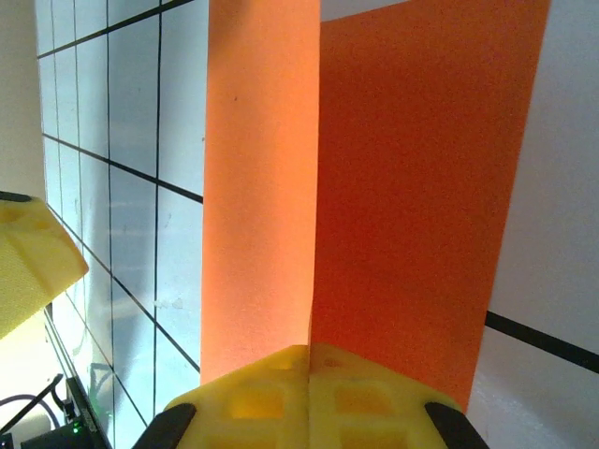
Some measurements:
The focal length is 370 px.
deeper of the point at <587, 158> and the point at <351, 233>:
The point at <351, 233>.
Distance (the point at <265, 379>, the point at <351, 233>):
6.1 cm.
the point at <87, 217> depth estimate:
37.5 cm.
